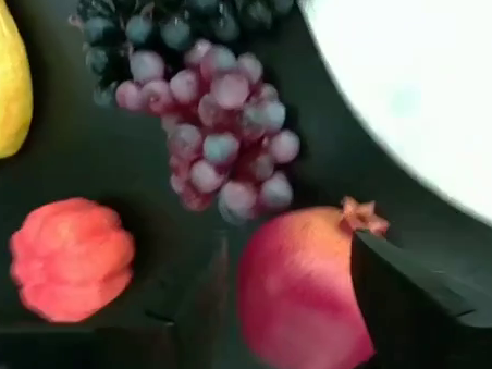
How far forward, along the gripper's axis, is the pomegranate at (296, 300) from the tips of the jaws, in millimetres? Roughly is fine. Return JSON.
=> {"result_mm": 23}
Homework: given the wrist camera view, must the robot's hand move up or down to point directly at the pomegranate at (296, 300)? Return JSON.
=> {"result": "down"}
